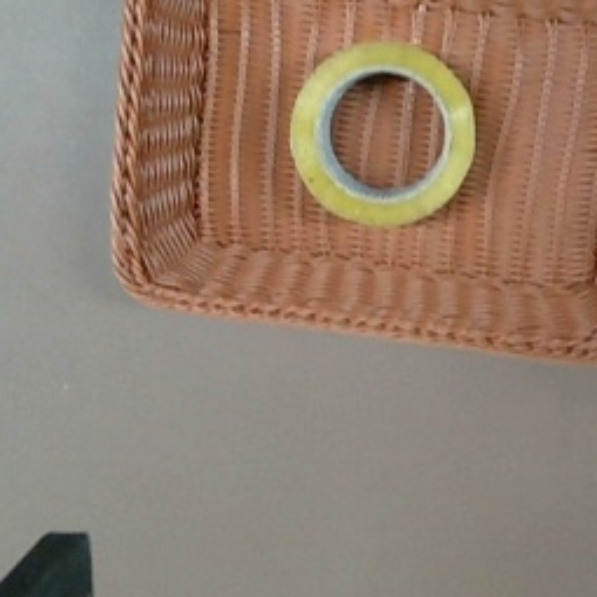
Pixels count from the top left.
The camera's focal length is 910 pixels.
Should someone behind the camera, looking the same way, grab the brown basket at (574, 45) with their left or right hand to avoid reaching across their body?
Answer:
Right
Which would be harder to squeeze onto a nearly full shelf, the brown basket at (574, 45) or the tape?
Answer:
The brown basket
